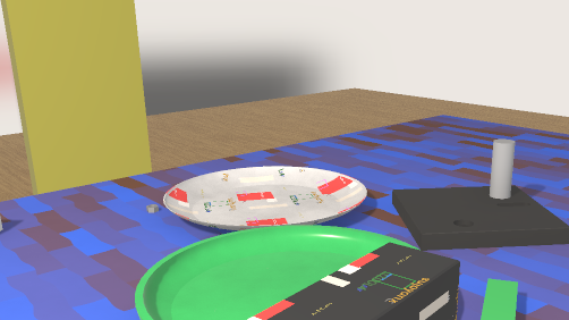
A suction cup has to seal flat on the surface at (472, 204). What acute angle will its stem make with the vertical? approximately 0°
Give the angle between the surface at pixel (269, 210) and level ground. approximately 0°
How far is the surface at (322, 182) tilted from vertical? approximately 65°
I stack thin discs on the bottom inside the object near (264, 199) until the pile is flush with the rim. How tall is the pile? approximately 0.013 m
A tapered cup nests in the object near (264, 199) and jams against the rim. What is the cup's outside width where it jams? approximately 0.185 m
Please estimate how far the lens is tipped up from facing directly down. approximately 76°
